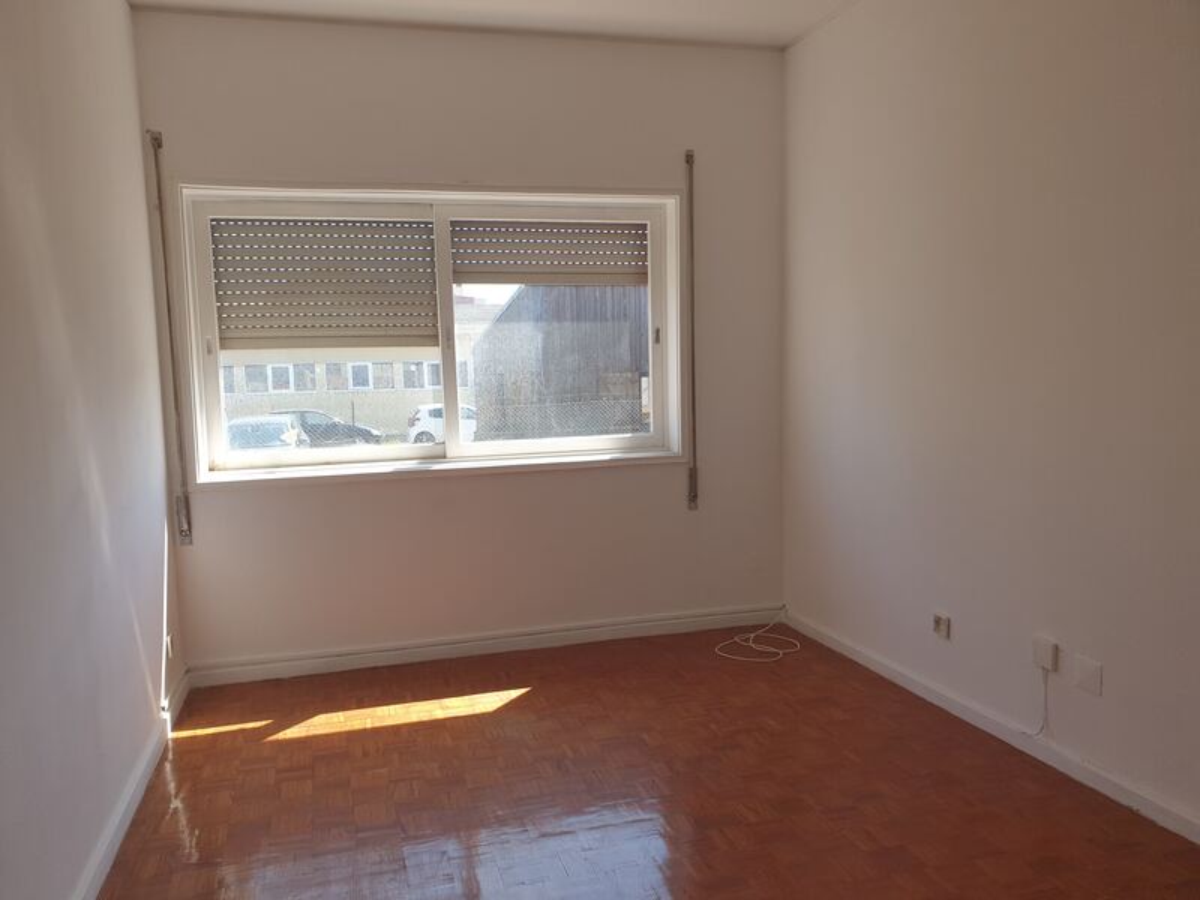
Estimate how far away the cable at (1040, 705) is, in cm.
287.3
